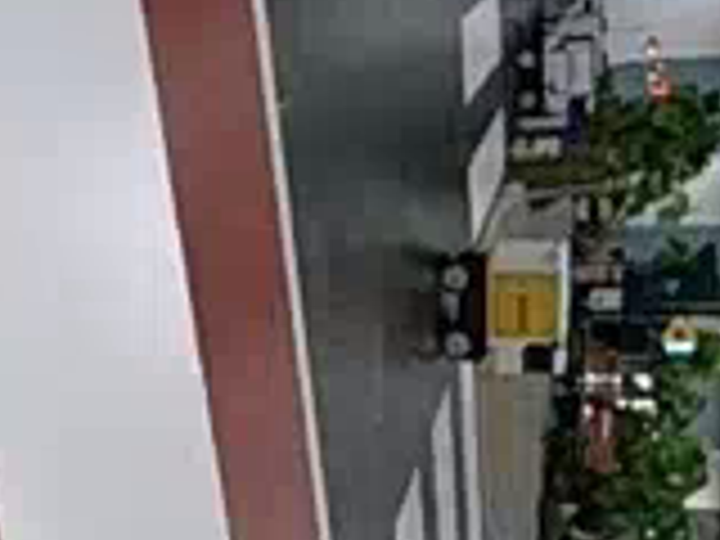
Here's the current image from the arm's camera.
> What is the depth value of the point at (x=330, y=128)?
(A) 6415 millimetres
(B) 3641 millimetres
B
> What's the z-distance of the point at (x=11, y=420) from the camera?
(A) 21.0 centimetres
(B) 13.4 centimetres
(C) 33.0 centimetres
C
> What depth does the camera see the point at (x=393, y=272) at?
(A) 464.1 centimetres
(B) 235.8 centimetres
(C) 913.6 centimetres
A
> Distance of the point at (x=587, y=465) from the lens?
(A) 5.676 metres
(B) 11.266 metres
B
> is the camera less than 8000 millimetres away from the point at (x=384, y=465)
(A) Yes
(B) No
A
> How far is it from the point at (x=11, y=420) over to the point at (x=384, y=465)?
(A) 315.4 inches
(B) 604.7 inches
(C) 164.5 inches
C
